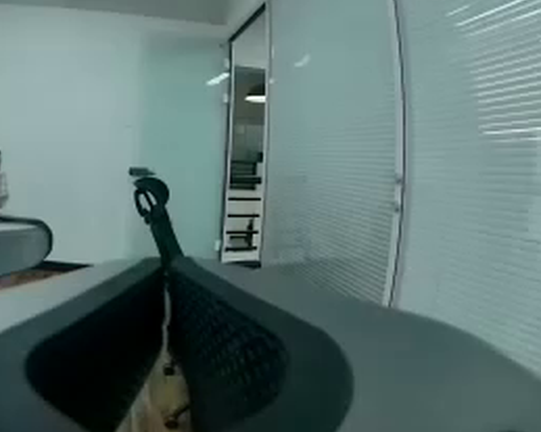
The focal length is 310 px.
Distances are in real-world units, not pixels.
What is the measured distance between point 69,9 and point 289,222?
2.569 m

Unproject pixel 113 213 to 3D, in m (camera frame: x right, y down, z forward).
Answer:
(-1.312, 0.041, 2.523)

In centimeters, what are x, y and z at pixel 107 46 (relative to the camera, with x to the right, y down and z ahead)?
(-138.7, -142.4, 219.1)

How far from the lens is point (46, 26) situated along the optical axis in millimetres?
1907

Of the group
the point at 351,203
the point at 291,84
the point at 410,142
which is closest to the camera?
the point at 410,142

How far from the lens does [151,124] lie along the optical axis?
8.190 feet

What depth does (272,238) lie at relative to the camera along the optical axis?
2022 millimetres

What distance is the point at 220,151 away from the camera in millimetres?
2805

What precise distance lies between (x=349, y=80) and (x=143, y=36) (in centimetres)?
203.6

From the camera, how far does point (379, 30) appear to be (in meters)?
1.114

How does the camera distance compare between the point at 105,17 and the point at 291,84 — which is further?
the point at 105,17

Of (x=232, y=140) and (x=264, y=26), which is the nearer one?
(x=264, y=26)

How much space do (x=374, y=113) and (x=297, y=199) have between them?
679mm

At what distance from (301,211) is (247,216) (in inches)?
53.64

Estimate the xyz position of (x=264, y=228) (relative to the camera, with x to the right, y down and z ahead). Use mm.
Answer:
(-39, 81, 2113)

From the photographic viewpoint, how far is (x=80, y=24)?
2038mm

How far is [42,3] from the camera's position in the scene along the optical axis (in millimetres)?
1839

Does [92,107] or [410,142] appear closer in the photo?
[410,142]

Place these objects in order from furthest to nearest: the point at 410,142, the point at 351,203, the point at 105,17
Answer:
the point at 105,17, the point at 351,203, the point at 410,142

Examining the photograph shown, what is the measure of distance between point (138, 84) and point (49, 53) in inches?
34.47

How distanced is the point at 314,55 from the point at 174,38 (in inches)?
64.20

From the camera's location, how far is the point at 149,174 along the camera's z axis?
8.445ft

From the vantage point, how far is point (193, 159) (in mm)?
2711
